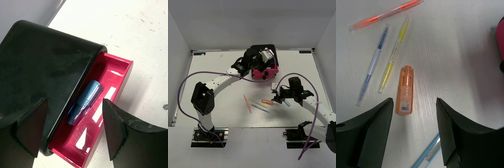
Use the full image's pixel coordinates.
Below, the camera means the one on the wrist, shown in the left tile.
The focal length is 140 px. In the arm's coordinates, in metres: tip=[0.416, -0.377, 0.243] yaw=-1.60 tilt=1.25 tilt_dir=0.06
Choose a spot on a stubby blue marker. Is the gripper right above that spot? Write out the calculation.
Stubby blue marker: at (84, 103)
Spot straight below the gripper: (90, 113)
Error right in the image ≈ -0.006 m
Error up in the image ≈ 0.016 m
Image right, in the arm's axes = (cos(yaw), sin(yaw)) = (cos(-1.60), sin(-1.60)) = (-0.029, -1.000)
Image up, in the arm's axes = (-sin(yaw), cos(yaw)) = (1.000, -0.029)
Move = error right × image right + error up × image up = -0.006 × (-0.029, -1.000) + 0.016 × (1.000, -0.029) = (0.016, 0.006) m
Target = tip + move = (0.416, -0.377) + (0.016, 0.006) = (0.432, -0.371) m
Length of the move = √(0.016² + 0.006²) = 0.017 m
Lined up (within 0.02 m)? 0.017 < 0.02, so yes
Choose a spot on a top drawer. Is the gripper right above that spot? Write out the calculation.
Top drawer: at (115, 75)
Spot straight below the gripper: (90, 113)
Error right in the image ≈ 0.045 m
Error up in the image ≈ 0.061 m
Image right, in the arm's axes = (cos(yaw), sin(yaw)) = (cos(-1.60), sin(-1.60)) = (-0.029, -1.000)
Image up, in the arm's axes = (-sin(yaw), cos(yaw)) = (1.000, -0.029)
Move = error right × image right + error up × image up = 0.045 × (-0.029, -1.000) + 0.061 × (1.000, -0.029) = (0.060, -0.047) m
Target = tip + move = (0.416, -0.377) + (0.060, -0.047) = (0.476, -0.424) m
Length of the move = √(0.060² + (-0.047)²) = 0.076 m
Lined up (within 0.02 m)? 0.076 ≥ 0.02, so no
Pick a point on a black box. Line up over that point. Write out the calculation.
Black box: at (28, 74)
Spot straight below the gripper: (90, 113)
Error right in the image ≈ -0.089 m
Error up in the image ≈ 0.058 m
Image right, in the arm's axes = (cos(yaw), sin(yaw)) = (cos(-1.60), sin(-1.60)) = (-0.029, -1.000)
Image up, in the arm's axes = (-sin(yaw), cos(yaw)) = (1.000, -0.029)
Move = error right × image right + error up × image up = -0.089 × (-0.029, -1.000) + 0.058 × (1.000, -0.029) = (0.061, 0.087) m
Target = tip + move = (0.416, -0.377) + (0.061, 0.087) = (0.477, -0.290) m
Length of the move = √(0.061² + 0.087²) = 0.106 m
Lined up to begin with (within 0.02 m)? 0.106 ≥ 0.02, so no
